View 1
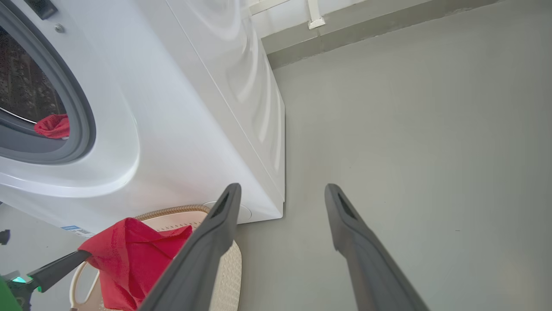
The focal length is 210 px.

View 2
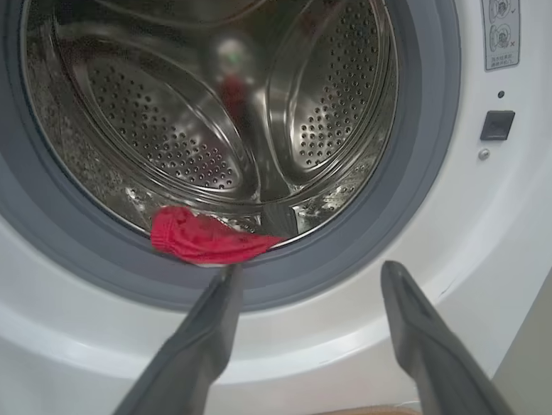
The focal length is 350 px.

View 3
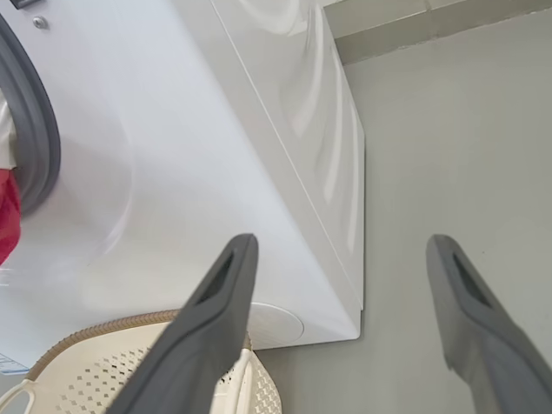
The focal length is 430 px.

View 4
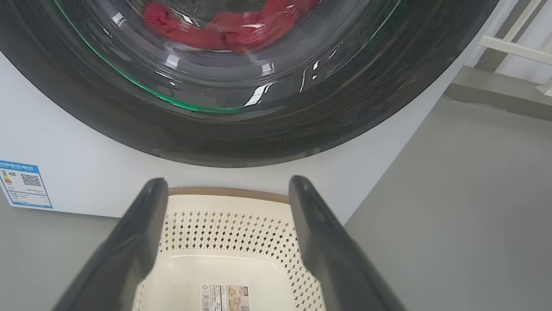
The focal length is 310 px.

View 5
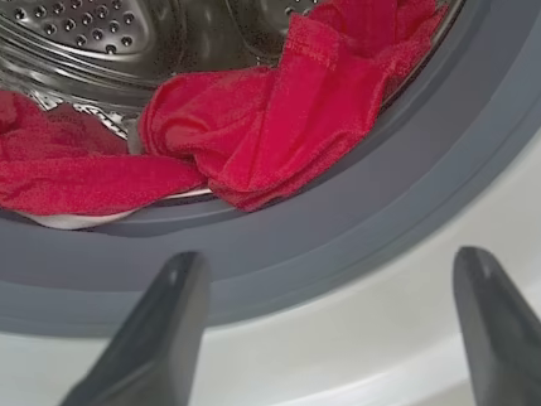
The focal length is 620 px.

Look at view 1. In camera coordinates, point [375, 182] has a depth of 435 mm.
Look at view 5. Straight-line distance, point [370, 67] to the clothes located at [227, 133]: 71 mm.
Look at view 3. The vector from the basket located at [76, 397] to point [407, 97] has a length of 694 mm.
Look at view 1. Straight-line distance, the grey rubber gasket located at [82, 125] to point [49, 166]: 167 mm.
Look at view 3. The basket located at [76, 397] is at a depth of 536 mm.
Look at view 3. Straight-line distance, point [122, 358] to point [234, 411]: 237 mm.
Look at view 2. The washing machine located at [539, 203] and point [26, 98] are 389 mm apart.
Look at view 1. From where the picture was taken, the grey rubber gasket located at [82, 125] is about 278 mm away.
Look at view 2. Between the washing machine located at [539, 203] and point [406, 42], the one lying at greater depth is the washing machine located at [539, 203].
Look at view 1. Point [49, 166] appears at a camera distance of 355 mm.
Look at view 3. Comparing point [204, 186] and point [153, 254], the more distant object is point [153, 254].
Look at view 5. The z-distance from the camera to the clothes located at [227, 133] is 280 mm.
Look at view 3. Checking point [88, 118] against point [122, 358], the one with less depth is point [88, 118].
